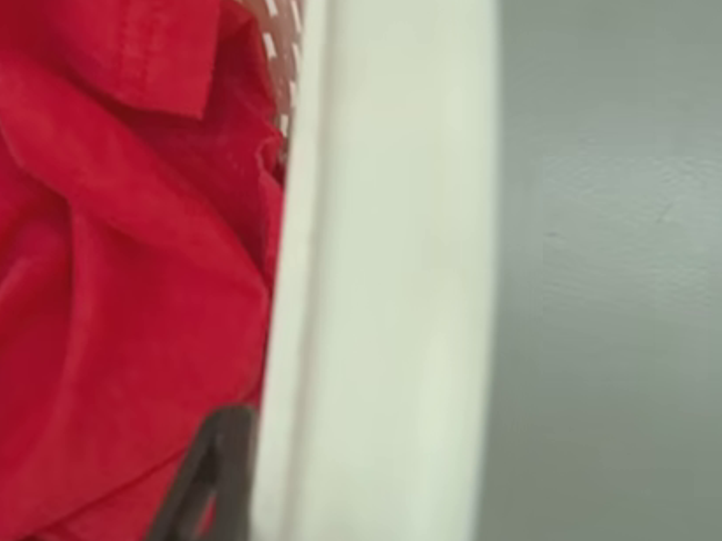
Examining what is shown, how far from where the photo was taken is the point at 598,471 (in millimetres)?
316

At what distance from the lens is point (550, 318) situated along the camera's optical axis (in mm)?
324

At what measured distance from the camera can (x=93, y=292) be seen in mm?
149

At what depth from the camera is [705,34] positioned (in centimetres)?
32.0

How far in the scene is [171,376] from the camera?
15.3cm

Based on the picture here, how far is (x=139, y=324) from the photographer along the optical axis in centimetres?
15.2

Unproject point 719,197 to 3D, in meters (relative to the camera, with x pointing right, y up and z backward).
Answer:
(0.127, 0.025, -0.321)

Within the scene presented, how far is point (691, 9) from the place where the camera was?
32.0 centimetres

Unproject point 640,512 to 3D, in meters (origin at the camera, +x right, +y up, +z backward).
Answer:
(0.103, -0.089, -0.312)

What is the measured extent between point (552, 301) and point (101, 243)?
209 millimetres

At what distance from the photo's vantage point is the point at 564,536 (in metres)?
0.313

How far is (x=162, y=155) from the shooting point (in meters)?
0.160

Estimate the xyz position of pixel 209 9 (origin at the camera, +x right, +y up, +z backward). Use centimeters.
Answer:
(-2.6, 4.4, -15.4)
